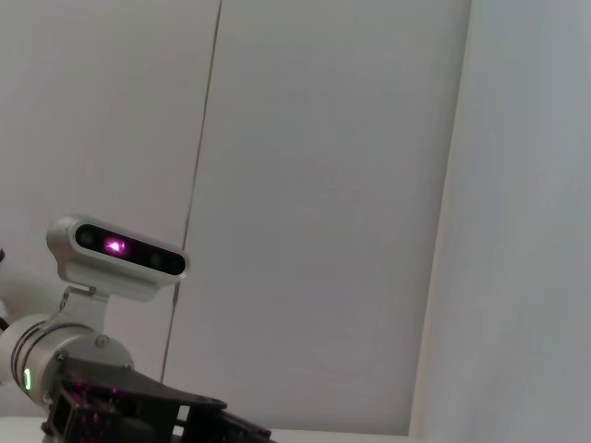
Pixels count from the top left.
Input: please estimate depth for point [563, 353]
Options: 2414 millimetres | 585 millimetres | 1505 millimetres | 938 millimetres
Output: 585 millimetres
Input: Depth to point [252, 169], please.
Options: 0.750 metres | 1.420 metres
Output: 0.750 metres
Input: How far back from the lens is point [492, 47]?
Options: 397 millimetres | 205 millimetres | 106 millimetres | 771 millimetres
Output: 771 millimetres
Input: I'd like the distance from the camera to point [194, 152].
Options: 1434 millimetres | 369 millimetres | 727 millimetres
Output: 727 millimetres
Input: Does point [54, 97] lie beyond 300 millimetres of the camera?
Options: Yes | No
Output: Yes
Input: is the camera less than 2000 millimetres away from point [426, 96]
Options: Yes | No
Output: Yes
